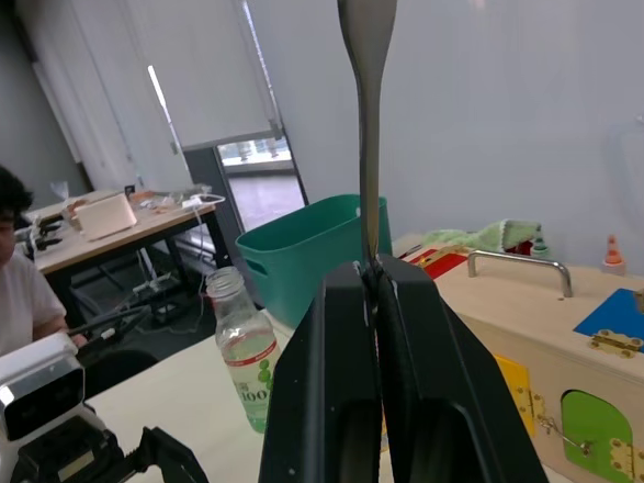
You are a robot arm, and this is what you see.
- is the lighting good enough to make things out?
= yes, it's lit well enough to see things clearly, though the area under the back desk is dark.
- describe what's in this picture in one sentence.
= a black gripper holds a metal utensil upright over a white table with a glass bottle, a green bin and a wooden box with colorful little doors, while someone sits off to the left.
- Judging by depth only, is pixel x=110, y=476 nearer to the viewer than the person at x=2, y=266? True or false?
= True.
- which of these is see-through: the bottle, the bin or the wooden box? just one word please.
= bottle
